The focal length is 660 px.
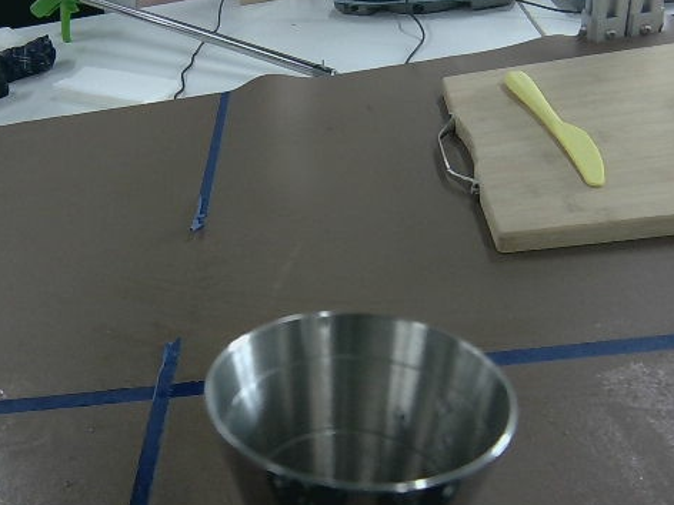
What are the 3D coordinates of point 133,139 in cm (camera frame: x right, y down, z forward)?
(-20.7, -11.6, 66.2)

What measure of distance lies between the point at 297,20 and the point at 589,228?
73.3 centimetres

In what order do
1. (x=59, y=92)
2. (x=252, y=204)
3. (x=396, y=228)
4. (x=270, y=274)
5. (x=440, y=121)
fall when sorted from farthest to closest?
(x=59, y=92) > (x=440, y=121) > (x=252, y=204) > (x=396, y=228) > (x=270, y=274)

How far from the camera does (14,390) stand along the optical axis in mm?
379

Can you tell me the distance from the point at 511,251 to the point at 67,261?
321mm

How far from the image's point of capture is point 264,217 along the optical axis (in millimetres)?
519

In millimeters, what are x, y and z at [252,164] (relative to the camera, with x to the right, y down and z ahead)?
(-77, -80, 597)

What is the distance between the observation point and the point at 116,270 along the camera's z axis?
0.473 meters

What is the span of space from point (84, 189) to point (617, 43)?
52.8 cm

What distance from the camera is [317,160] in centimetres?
59.3

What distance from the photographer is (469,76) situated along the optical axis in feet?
2.177

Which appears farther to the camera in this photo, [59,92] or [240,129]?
[59,92]

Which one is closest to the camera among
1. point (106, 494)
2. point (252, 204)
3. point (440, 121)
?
point (106, 494)

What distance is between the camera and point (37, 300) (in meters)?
0.450

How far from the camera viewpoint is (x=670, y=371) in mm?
362

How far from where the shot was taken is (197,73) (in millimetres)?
935

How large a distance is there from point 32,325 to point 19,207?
0.590 feet

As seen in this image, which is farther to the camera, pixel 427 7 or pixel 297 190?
pixel 427 7

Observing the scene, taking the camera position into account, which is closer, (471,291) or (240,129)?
(471,291)

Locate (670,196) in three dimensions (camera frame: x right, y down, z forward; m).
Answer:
(0.226, -0.039, 0.467)

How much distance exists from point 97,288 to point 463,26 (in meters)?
0.694

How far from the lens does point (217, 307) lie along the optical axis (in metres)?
0.431

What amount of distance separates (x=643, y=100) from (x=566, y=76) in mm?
76
